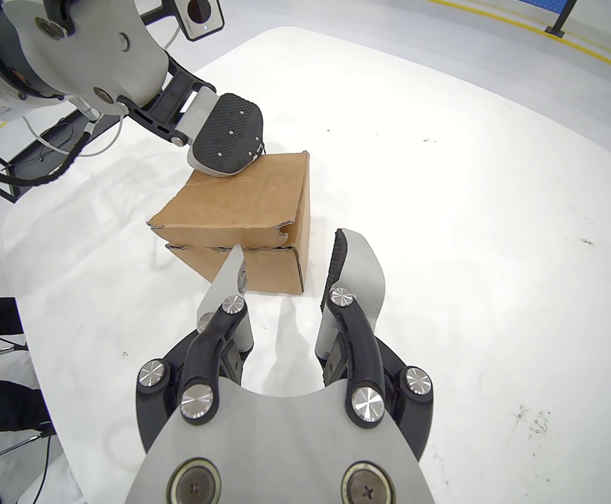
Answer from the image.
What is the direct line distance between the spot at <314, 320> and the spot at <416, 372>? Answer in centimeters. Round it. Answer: The straight-line distance between the spot at <314, 320> and the spot at <416, 372> is 12 centimetres.
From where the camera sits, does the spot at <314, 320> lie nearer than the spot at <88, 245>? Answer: yes
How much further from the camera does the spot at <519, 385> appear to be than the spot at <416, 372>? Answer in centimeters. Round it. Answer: The offset in depth of the spot at <519, 385> relative to the spot at <416, 372> is 8 centimetres.
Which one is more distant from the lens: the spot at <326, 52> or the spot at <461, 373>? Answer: Of the spot at <326, 52> and the spot at <461, 373>, the camera is farther from the spot at <326, 52>.
